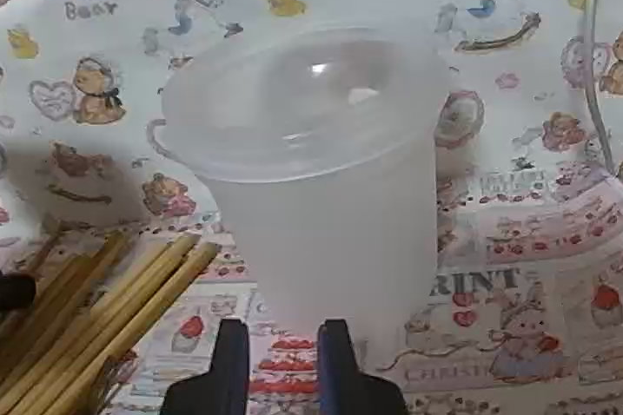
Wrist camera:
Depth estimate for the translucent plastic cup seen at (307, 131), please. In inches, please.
Roughly 5.4 inches
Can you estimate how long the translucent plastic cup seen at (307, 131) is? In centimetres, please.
Roughly 12.3 centimetres
